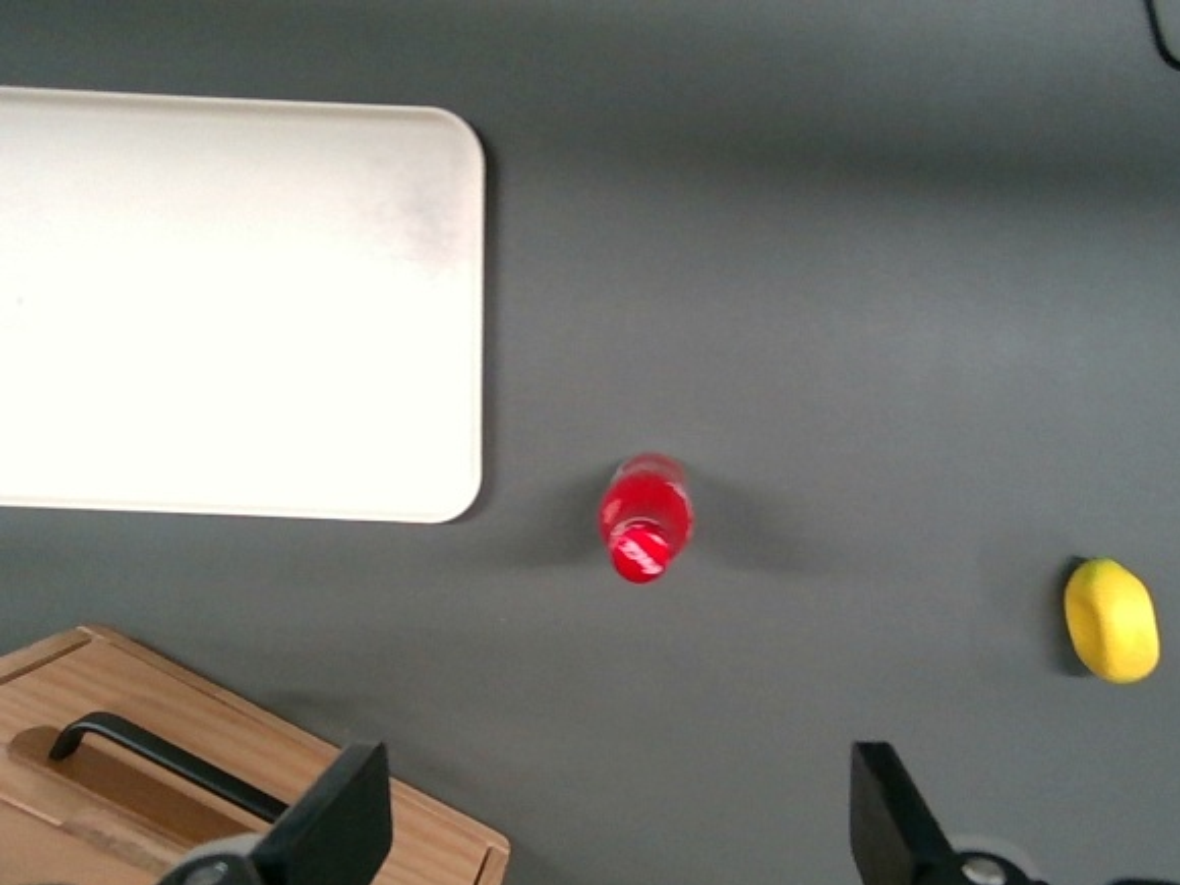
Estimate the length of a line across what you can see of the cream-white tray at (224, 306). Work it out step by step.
True span ~ 27.1 cm
Edges: (233, 513), (249, 101)
Span in the image = sqrt((249 - 233)**2 + (513 - 101)**2) = 412 px
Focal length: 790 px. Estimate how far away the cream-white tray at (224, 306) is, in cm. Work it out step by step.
Distance = focal length * true span / span in the image = 790 * 27.1 / 412 = 52.0 cm
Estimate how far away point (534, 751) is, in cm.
57.0
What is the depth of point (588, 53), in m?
0.496
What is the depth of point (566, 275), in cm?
51.8
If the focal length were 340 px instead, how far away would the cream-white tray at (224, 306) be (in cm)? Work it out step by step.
Distance = focal length * true span / span in the image = 340 * 27.1 / 412 = 22.4 cm
